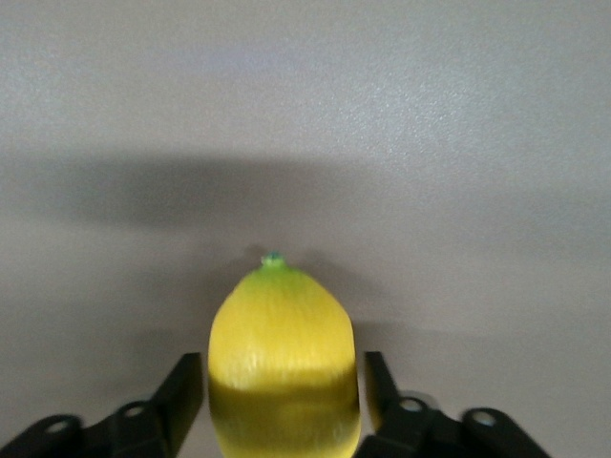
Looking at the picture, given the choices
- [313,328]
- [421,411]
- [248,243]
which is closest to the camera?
[421,411]

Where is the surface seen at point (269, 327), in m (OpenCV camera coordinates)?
(-0.013, 0.033, 0.126)

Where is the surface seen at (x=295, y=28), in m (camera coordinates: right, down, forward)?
(-0.005, -0.077, 0.139)

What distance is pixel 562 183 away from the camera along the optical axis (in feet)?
0.496

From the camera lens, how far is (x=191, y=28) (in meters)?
0.139

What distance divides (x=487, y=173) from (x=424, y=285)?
0.054m

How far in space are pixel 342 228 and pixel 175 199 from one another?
0.230ft

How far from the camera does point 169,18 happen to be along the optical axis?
0.138 meters

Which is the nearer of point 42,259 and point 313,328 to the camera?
point 313,328

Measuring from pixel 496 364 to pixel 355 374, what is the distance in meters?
0.076

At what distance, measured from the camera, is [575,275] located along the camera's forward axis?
0.523 feet

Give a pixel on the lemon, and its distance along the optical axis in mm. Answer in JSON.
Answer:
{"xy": [283, 343], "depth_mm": 123}

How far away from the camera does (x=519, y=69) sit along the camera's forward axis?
14.2cm

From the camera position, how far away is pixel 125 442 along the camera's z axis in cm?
9.2

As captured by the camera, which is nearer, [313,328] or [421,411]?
[421,411]

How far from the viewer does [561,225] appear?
155 millimetres

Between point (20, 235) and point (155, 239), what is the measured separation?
0.057 metres

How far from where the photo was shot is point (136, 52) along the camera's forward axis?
14.0 centimetres
